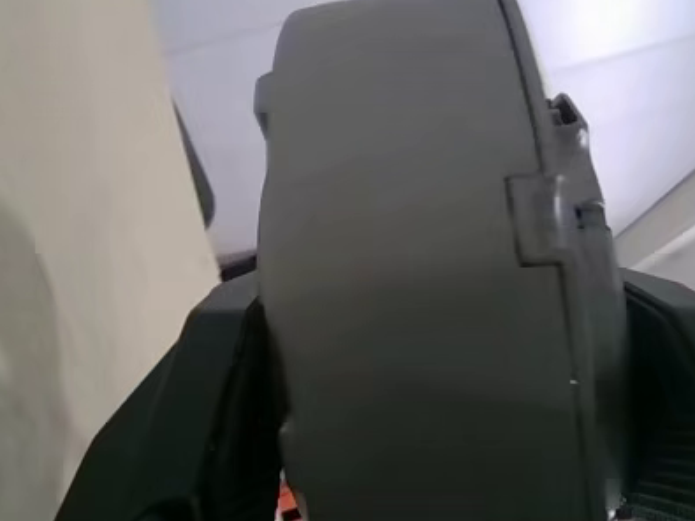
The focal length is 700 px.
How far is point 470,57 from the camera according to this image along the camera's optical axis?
0.087 m

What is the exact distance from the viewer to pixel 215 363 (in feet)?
0.244

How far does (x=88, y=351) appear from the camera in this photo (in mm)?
258

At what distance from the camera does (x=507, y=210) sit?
72 mm

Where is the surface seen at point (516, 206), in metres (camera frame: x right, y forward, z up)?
(0.018, 0.072, 0.006)

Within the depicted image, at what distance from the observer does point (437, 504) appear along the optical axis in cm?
7.4

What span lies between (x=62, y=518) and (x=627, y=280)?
0.222ft

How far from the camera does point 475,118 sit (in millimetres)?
81

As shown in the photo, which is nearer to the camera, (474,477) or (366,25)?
(474,477)

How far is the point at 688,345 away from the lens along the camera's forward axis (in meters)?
0.070

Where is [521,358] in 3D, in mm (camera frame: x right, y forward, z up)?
(17, 69, -10)

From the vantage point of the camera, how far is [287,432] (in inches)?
3.03

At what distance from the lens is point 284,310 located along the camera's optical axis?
76mm

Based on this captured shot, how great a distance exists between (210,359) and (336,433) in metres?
0.015

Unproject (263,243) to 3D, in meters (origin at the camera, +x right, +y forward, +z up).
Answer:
(-0.009, 0.079, 0.002)

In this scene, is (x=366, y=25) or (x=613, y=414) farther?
(x=366, y=25)

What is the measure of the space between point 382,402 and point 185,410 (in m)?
0.020

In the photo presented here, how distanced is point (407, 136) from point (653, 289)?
0.035 meters

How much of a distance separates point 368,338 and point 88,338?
21.3cm

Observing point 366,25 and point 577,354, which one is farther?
point 366,25

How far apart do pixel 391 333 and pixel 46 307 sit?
0.188 meters
